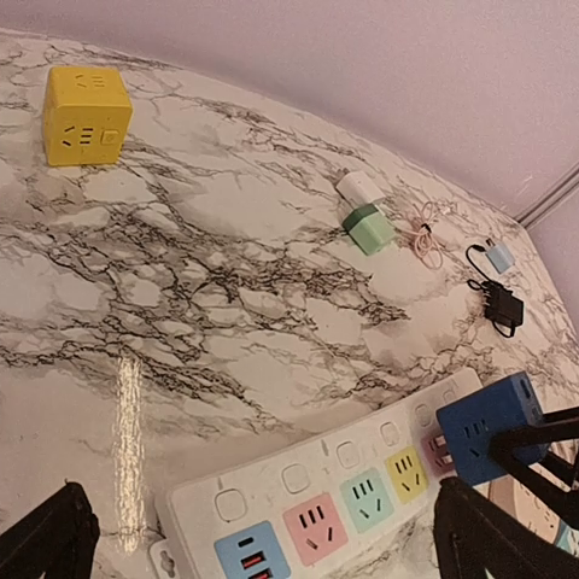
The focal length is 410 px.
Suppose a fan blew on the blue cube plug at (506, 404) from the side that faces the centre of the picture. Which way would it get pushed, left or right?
Right.
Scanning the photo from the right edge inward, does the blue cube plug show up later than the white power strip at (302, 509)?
No.
